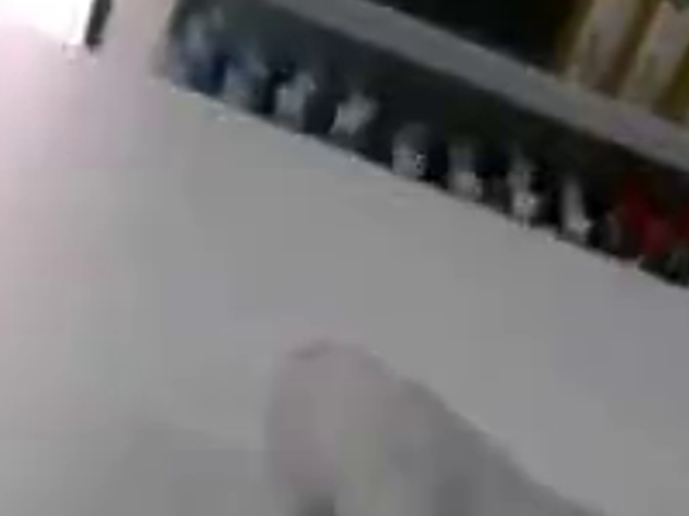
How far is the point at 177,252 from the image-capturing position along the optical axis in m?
0.390

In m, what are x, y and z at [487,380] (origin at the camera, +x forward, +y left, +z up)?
(0.388, -0.049, -0.042)

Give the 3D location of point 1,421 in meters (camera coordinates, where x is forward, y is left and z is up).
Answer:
(0.274, 0.083, -0.040)

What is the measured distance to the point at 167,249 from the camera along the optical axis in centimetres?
39.1

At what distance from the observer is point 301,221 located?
45.4 centimetres

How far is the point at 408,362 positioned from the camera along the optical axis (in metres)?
0.378

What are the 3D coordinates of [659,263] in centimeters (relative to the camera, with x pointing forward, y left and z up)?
(133.0, -36.7, -0.7)

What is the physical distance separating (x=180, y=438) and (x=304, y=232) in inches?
6.44

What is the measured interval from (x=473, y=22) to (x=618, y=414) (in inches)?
37.75

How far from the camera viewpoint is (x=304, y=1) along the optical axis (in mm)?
1257

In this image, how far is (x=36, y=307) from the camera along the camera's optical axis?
1.067ft

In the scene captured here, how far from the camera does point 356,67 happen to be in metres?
1.496

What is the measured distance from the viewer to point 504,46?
1.280 metres

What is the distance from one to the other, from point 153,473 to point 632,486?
0.161 meters

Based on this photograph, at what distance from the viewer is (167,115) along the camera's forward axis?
508 mm

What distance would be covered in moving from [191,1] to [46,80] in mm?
1107
